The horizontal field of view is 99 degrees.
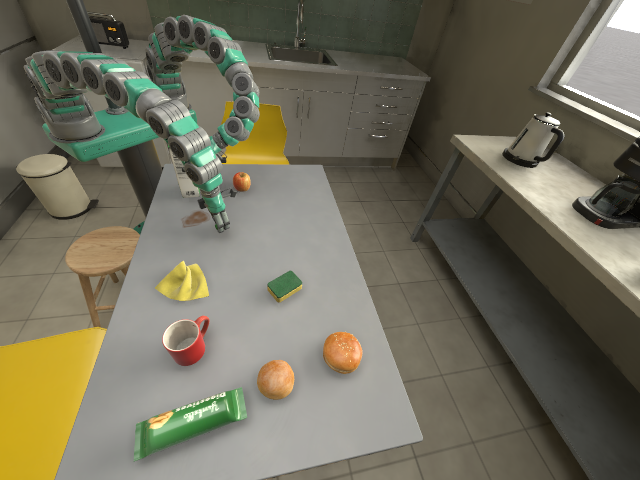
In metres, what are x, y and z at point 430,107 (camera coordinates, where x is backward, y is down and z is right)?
(-2.864, -1.378, 1.149)

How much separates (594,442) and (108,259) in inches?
86.38

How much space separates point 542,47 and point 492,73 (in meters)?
0.38

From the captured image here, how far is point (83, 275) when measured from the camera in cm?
115.5

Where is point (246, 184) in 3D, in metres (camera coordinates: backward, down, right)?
(-1.175, -0.237, -0.314)

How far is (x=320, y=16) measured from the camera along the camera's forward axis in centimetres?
235.6

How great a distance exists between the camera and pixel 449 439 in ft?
4.19

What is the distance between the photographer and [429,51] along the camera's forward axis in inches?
107.01

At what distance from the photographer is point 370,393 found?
0.69 metres

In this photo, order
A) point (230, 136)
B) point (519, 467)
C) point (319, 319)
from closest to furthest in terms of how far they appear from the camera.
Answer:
1. point (319, 319)
2. point (230, 136)
3. point (519, 467)

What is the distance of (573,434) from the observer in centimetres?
114.9

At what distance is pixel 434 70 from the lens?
2.77 metres

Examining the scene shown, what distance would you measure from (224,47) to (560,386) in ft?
6.57

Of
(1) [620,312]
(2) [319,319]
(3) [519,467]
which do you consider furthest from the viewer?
(1) [620,312]

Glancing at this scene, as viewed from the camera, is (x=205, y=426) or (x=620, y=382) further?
(x=620, y=382)

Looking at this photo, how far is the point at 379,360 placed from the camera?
2.474 feet

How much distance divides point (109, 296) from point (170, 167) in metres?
0.88

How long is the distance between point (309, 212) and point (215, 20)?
2.15m

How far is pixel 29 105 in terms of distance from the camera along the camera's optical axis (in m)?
2.02

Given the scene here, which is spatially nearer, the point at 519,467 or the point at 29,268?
the point at 519,467

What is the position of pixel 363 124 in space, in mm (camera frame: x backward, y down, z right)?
(-2511, -1053, 397)

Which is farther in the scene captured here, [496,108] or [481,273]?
[496,108]

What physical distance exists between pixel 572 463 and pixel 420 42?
3241mm
